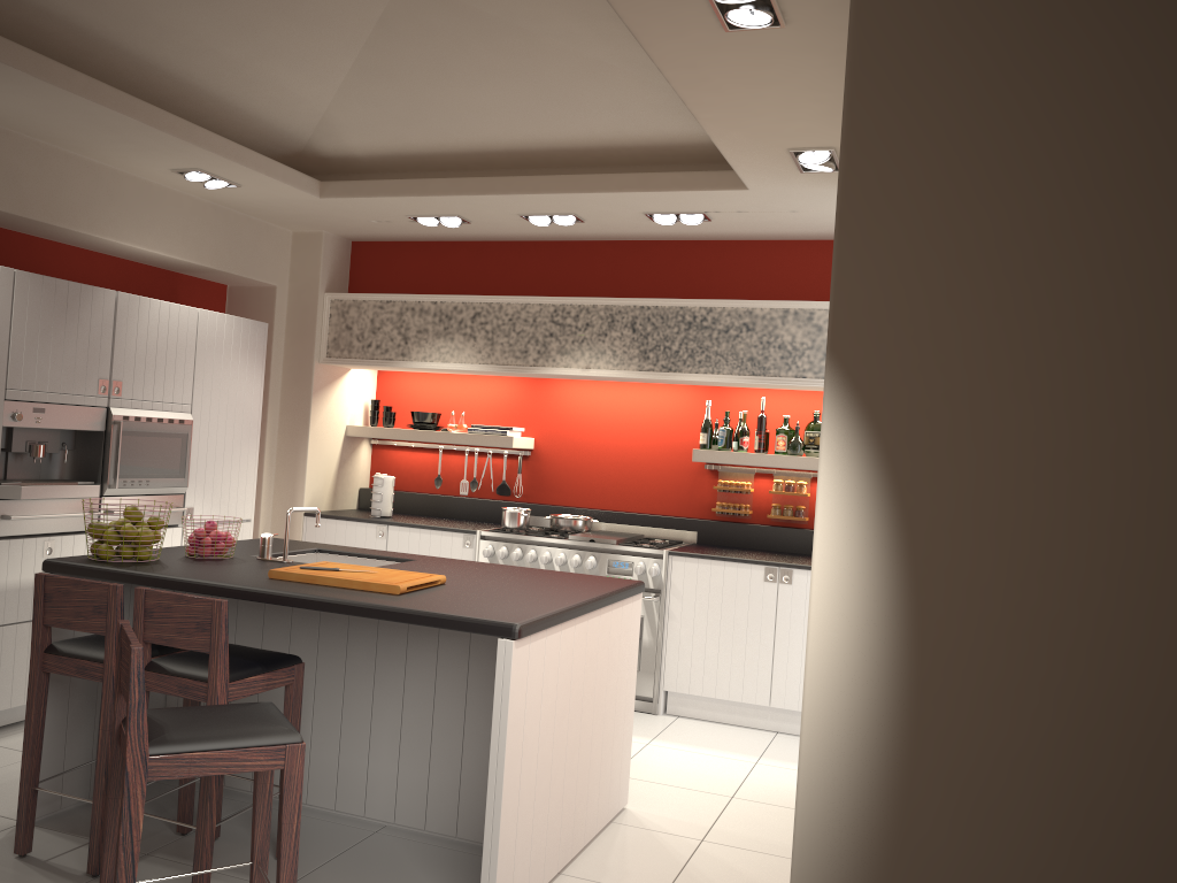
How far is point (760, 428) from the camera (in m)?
6.658
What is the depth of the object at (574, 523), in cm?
703.3
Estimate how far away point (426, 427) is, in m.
7.618
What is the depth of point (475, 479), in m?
7.588
